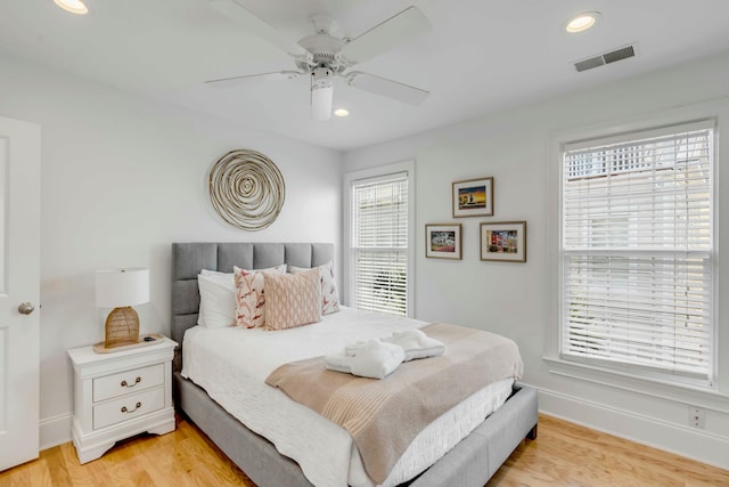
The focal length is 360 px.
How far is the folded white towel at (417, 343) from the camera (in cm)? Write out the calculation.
Opposite edges: (382, 339), (445, 349)
True size: about 36.1 cm
Size in the image = sqrt((445 - 382)^2 + (349 - 339)^2) = 64 px
Distance from the camera = focal length * true size / size in the image = 360 * 36.1 / 64 = 203.1 cm
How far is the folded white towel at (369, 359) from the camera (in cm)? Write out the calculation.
Opposite edges: (325, 356), (399, 366)
True size: about 36.4 cm
Size in the image = sqrt((399 - 325)^2 + (366 - 356)^2) = 75 px
Distance from the camera = focal length * true size / size in the image = 360 * 36.4 / 75 = 174.7 cm
